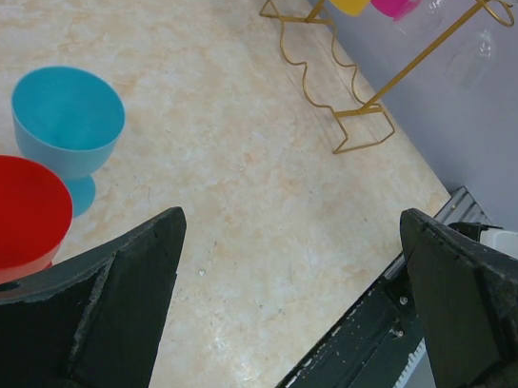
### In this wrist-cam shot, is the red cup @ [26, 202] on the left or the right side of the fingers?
Left.

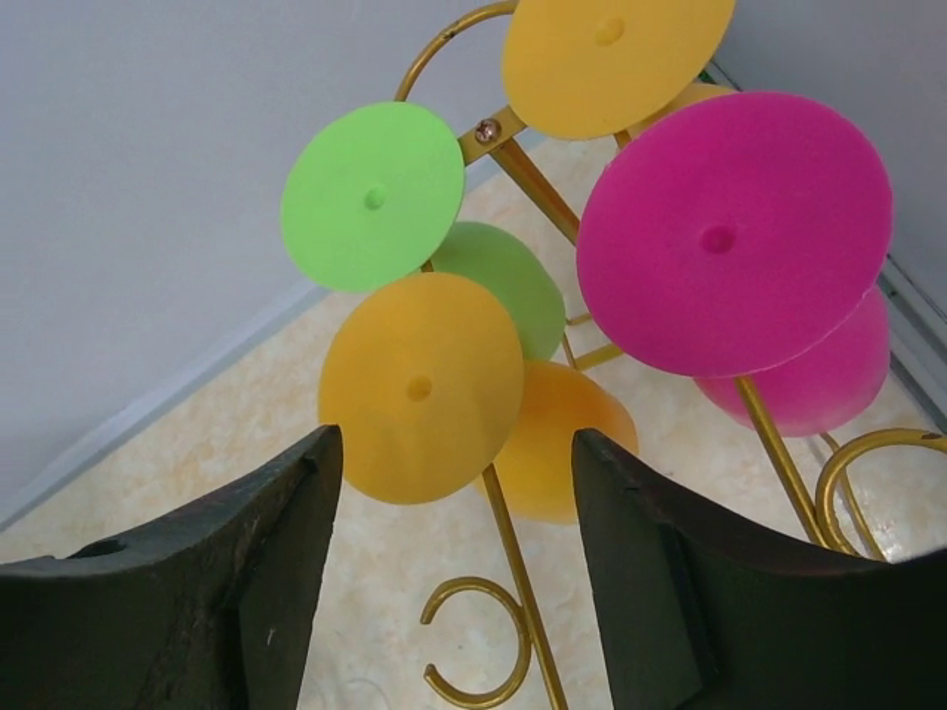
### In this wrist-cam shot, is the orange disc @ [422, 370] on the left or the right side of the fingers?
Left.

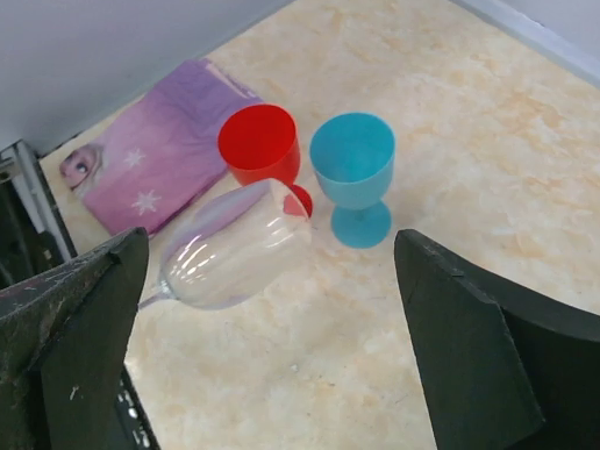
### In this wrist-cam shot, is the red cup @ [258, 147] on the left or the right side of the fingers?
Left.

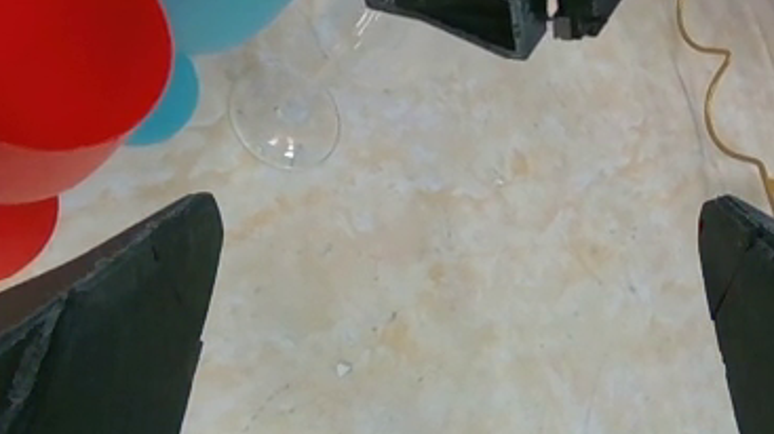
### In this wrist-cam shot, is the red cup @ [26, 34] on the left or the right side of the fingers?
Left.

